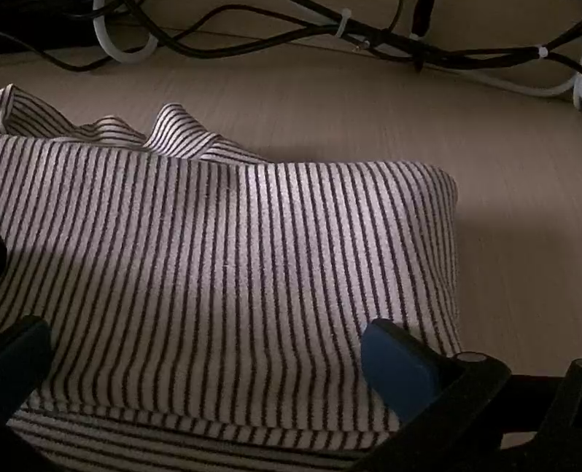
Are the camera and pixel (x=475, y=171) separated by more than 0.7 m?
No.
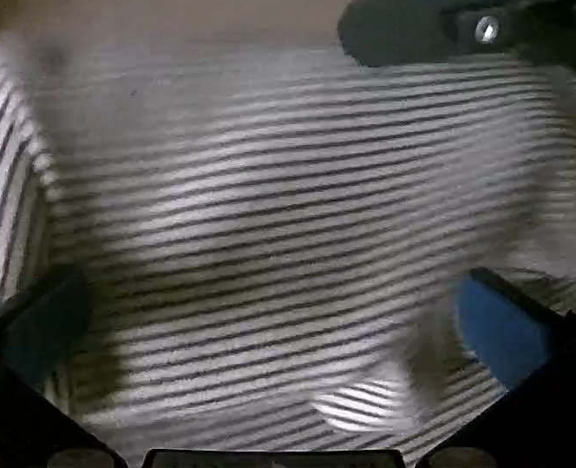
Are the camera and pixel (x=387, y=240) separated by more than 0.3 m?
No.
